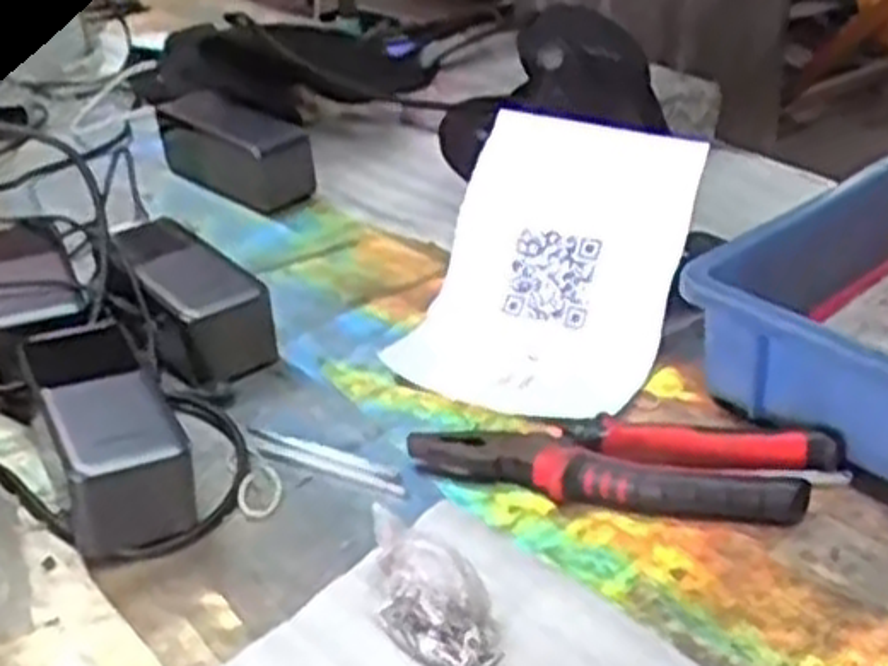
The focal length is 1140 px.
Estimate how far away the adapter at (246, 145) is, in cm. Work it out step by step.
Edge pixels: (157, 119), (317, 185)
Actual size ≈ 13.4 cm
Size in pixels = √((317 − 157)² + (185 − 119)²) = 173 px
Depth = focal length × actual size ÷ size in pixels = 1140 × 13.4 ÷ 173 = 88.3 cm
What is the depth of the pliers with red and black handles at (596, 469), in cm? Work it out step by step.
Edge pixels: (407, 452), (834, 469)
Actual size ≈ 21.9 cm
Size in pixels = √((834 − 407)² + (469 − 452)²) = 427 px
Depth = focal length × actual size ÷ size in pixels = 1140 × 21.9 ÷ 427 = 58.5 cm
